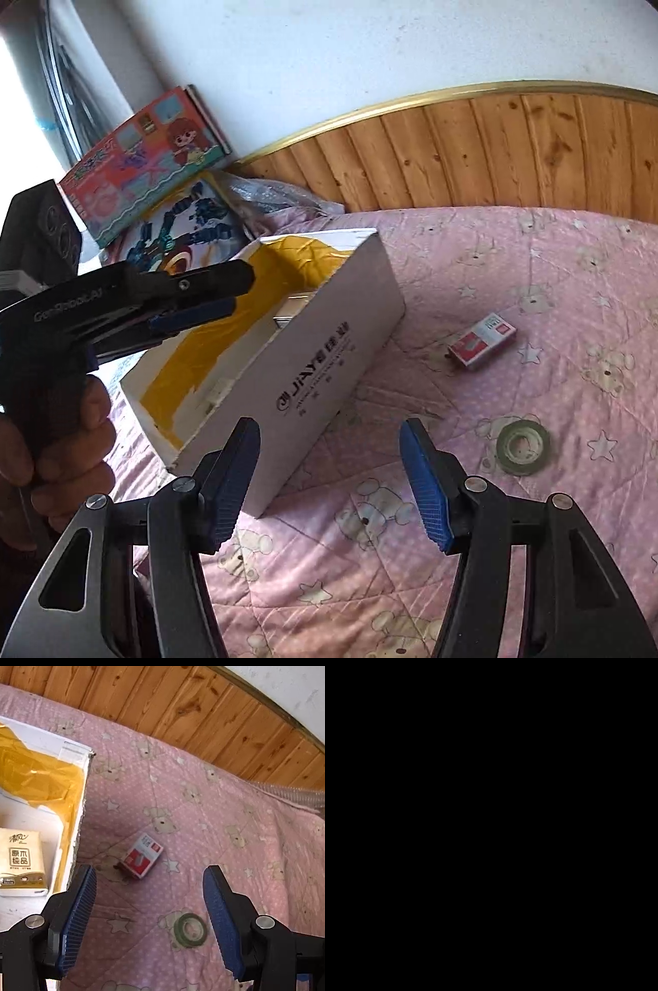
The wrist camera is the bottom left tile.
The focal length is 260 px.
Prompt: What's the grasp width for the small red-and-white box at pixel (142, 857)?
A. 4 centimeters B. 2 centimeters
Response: A

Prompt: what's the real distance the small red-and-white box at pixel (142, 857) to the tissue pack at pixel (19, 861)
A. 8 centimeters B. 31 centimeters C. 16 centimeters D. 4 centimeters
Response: C

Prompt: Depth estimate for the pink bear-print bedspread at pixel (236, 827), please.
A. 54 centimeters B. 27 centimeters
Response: A

